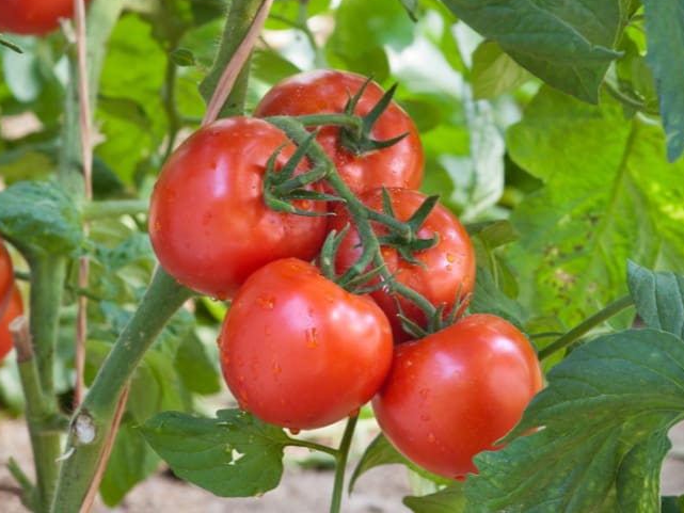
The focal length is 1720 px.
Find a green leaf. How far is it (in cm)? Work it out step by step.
Position in the image: (220, 450)
Opposite edges: (142, 431), (281, 465)
Size in the image = sqrt((281 - 142)^2 + (465 - 431)^2) = 143 px
True size ≈ 5.8 cm
Distance from the camera = focal length * true size / size in the image = 1720 * 5.8 / 143 = 69.8 cm
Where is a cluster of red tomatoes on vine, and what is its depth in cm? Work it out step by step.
Position in the image: (340, 272)
Opposite edges: (219, 122), (481, 448)
Size in the image = sqrt((481 - 219)^2 + (448 - 122)^2) = 418 px
True size ≈ 15.7 cm
Distance from the camera = focal length * true size / size in the image = 1720 * 15.7 / 418 = 64.6 cm
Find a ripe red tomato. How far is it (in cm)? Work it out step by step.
Position in the image: (227, 209)
Opposite edges: (210, 294), (247, 117)
Size in the image = sqrt((247 - 210)^2 + (294 - 117)^2) = 181 px
True size ≈ 6.8 cm
Distance from the camera = focal length * true size / size in the image = 1720 * 6.8 / 181 = 64.6 cm
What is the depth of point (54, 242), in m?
0.843
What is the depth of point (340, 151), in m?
0.677
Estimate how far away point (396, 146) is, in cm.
68.8
